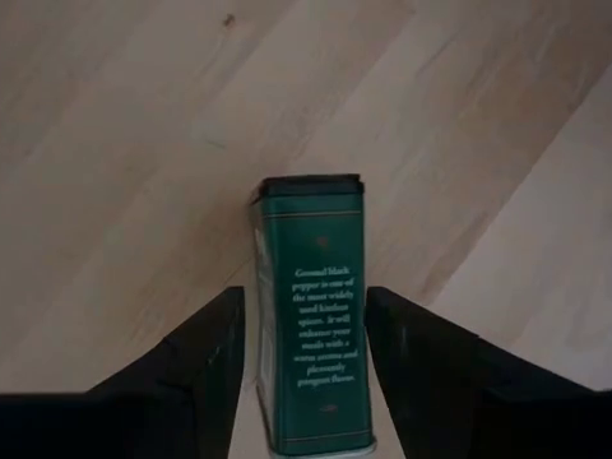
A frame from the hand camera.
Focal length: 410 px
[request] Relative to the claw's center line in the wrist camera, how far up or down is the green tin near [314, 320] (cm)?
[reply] On the wrist cam picture, the green tin near [314, 320] is away from where the fingers aim, vertically, by 0.6 centimetres down.
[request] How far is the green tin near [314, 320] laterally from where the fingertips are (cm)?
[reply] I need to move sideways to line up with the green tin near [314, 320], and the move is 0.2 centimetres right.
